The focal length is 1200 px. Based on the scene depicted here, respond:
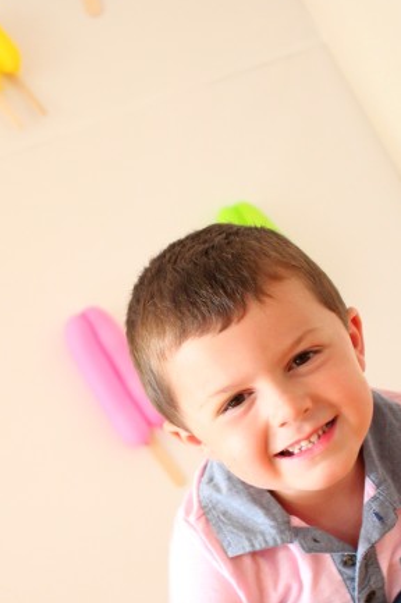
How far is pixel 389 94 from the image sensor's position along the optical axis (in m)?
1.84

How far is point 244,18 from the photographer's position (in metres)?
1.90

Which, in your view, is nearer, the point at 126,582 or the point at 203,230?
the point at 203,230

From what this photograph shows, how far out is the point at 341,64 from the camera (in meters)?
1.92

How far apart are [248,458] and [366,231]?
96cm

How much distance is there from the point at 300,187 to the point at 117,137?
11.3 inches

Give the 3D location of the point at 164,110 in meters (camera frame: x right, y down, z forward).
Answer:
(-0.05, -0.28, 1.82)

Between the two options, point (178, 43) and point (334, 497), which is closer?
point (334, 497)

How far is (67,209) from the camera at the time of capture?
1726 millimetres

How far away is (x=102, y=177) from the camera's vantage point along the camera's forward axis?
1757 millimetres

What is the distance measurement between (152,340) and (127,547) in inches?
27.6

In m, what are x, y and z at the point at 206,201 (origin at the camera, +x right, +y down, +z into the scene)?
(0.01, -0.15, 1.80)

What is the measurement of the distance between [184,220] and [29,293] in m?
0.26

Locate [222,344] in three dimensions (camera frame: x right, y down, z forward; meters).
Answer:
(0.02, 0.03, 0.94)

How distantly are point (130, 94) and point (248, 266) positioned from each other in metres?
0.90

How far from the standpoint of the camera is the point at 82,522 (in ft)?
5.28

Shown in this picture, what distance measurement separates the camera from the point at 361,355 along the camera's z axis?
3.34ft

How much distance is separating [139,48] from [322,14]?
29 cm

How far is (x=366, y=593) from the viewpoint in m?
0.98

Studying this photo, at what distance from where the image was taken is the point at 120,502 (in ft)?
5.37

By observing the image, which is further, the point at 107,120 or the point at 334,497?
the point at 107,120
